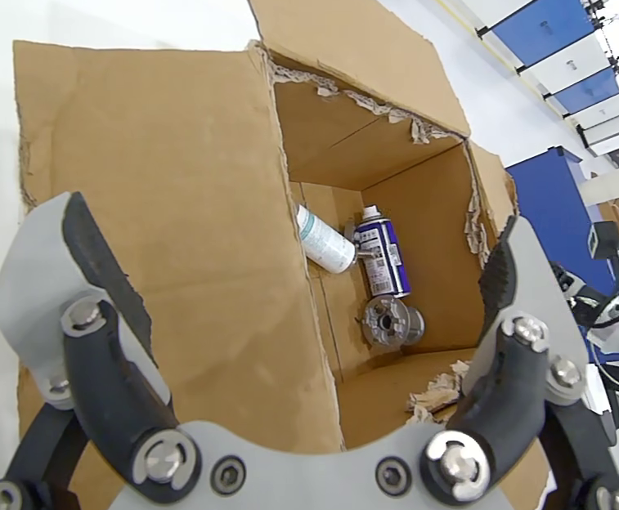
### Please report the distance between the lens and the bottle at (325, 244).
394 mm

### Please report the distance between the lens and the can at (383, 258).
460 mm

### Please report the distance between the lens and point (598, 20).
4162 mm

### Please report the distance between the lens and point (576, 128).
5790 mm

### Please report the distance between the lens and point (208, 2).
420 mm

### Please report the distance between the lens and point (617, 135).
5498 mm

